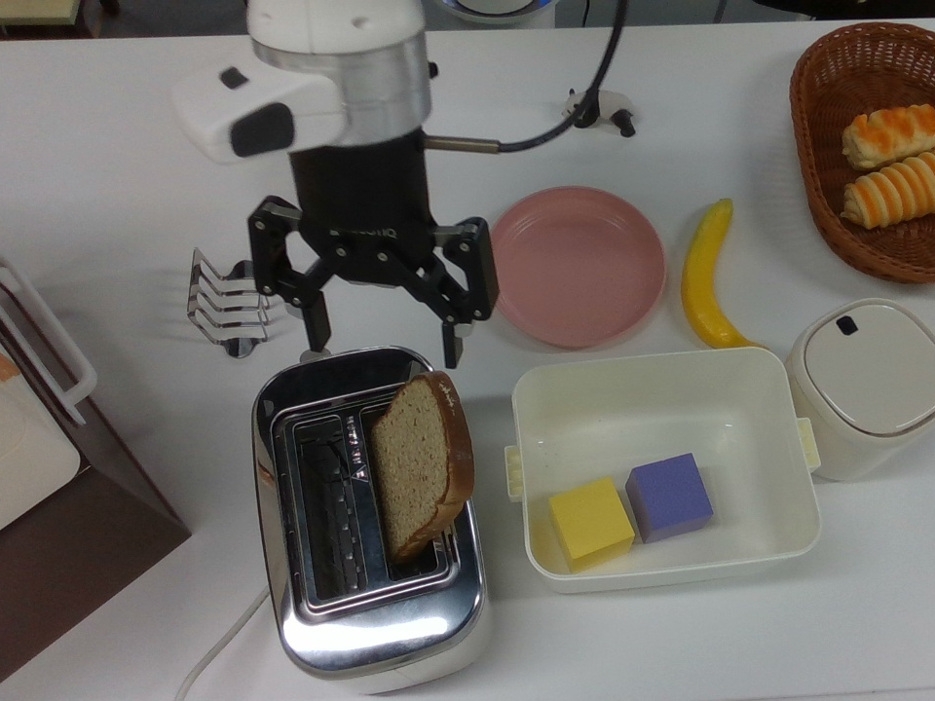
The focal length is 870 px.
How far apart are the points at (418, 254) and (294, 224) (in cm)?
7.9
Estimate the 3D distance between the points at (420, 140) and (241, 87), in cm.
10.1
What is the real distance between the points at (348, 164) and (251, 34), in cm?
7.6
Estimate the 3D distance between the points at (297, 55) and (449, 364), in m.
0.219
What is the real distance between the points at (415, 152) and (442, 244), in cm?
5.8
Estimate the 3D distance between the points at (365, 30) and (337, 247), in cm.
14.0
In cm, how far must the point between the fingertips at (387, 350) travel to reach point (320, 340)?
4.4
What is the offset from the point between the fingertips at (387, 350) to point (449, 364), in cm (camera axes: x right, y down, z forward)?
4.4, 1.0, -1.6
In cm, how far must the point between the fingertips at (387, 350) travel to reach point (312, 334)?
4.9
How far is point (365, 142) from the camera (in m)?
0.456
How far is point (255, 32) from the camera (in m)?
0.419
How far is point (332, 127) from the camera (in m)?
0.429
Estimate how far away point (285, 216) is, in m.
0.520
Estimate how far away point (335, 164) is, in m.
0.453
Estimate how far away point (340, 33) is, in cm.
40.6
